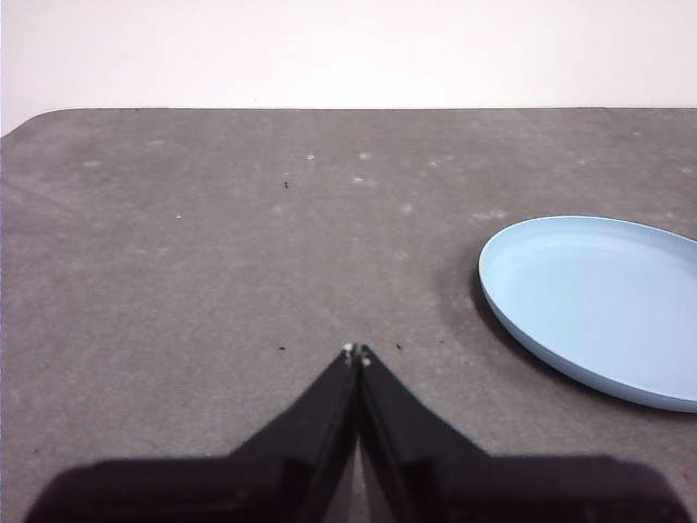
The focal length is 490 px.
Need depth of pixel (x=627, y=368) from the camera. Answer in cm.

roughly 29.7 cm

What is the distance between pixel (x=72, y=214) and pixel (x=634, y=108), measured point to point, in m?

roughly 0.816 m

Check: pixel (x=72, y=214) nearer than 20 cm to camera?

no

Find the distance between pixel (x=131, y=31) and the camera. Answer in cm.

roughly 67.3 cm

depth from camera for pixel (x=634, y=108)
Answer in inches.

roughly 31.6 in

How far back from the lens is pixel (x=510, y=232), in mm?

roughly 389 mm

